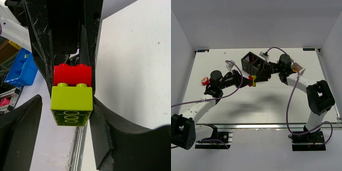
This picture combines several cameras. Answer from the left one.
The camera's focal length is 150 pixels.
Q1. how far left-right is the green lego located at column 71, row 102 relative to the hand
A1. 0.6 cm to the right.

